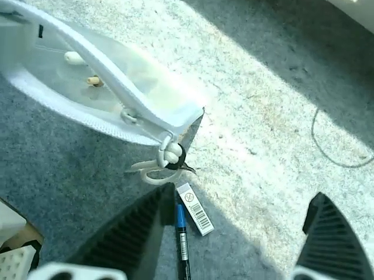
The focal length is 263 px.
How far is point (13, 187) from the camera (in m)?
0.294
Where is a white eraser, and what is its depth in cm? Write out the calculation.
Location: (195, 218)
Endpoints: (181, 185), (208, 233)
Apparent size = √((208 − 181)² + (233 − 185)²) = 55 px
Physical size ≈ 5.9 cm
Distance = focal length × physical size ÷ apparent size = 263 × 5.9 ÷ 55 = 28.2 cm
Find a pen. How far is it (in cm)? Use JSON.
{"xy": [182, 236], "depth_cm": 28.7}
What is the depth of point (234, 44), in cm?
37.0
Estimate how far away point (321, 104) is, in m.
0.353
